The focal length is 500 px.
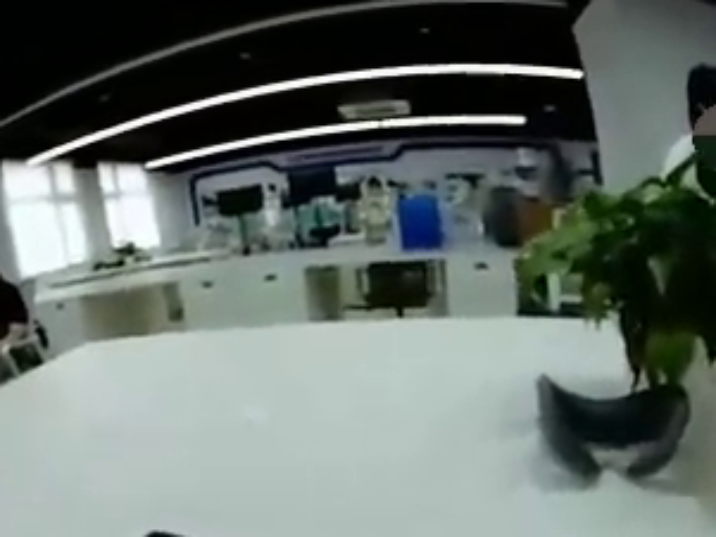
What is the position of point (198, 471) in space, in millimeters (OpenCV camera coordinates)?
(-168, 218, 487)

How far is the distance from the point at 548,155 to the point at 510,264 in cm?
252.4

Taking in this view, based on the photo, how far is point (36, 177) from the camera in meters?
4.083

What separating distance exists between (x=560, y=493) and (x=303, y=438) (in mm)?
304

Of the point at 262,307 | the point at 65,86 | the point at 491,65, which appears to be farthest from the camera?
the point at 491,65

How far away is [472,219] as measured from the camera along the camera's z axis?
3.322 m

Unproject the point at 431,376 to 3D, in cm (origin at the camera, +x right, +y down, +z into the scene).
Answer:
(11.6, 15.9, 76.1)

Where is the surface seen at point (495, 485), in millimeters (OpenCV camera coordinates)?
(142, 194, 440)

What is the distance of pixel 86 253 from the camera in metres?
4.390

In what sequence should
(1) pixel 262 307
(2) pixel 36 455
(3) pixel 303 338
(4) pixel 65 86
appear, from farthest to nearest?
(4) pixel 65 86
(1) pixel 262 307
(3) pixel 303 338
(2) pixel 36 455

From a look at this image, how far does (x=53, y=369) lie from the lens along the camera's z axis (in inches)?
39.09

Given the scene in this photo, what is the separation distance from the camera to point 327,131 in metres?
5.292

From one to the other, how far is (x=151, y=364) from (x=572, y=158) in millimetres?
4514

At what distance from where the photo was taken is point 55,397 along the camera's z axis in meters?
0.777

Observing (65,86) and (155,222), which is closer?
(65,86)

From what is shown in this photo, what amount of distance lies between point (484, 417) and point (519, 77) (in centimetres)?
457.8

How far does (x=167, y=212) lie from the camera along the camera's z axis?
5.172 meters

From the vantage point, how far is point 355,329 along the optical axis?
111.0cm

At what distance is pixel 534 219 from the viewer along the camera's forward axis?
2854 mm

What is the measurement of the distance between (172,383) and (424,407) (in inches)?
17.25

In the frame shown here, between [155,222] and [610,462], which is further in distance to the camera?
[155,222]

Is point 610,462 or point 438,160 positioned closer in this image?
point 610,462

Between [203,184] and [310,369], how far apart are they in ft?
16.035
